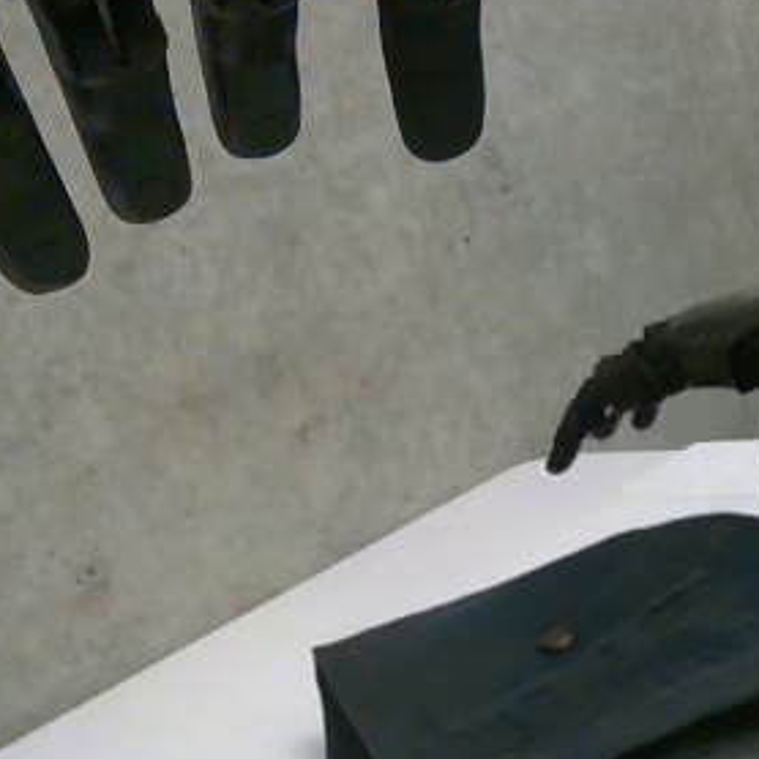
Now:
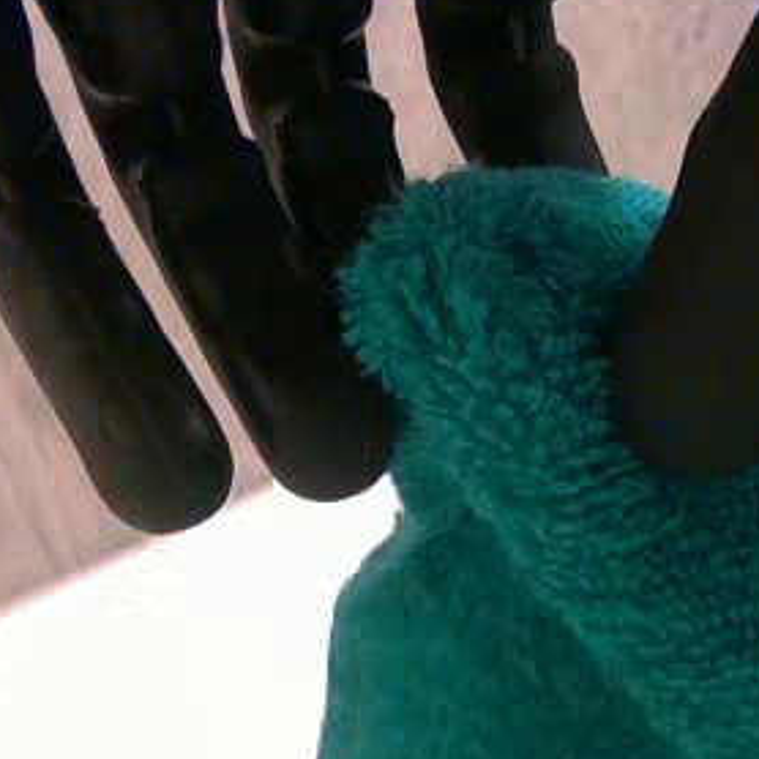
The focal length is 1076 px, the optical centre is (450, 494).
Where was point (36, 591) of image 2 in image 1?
out of view
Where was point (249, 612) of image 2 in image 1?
out of view
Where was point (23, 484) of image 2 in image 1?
out of view
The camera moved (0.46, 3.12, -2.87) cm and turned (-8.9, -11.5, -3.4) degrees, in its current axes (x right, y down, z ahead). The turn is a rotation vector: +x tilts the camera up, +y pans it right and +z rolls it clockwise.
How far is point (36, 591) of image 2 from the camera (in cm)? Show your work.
Same point in image 1: out of view, so can't triangulate
Depth ≈ 68.6 cm
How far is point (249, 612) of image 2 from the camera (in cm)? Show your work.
Same point in image 1: out of view, so can't triangulate
Depth ≈ 55.6 cm
